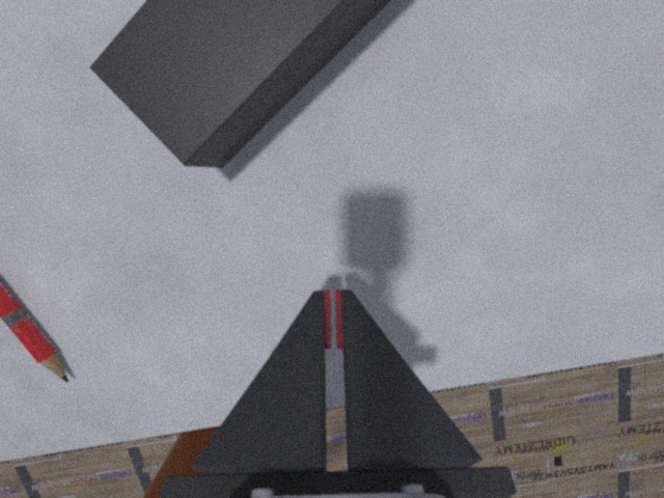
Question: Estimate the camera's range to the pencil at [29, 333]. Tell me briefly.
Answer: Somewhere near 0.182m.

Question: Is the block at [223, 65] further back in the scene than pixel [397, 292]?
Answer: no

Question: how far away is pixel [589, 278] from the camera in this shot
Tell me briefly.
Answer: That's 0.181m.

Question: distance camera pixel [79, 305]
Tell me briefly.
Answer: Roughly 0.186m from the viewpoint.

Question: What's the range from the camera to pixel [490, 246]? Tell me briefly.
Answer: That's 0.177m.

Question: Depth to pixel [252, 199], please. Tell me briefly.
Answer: About 0.172m.

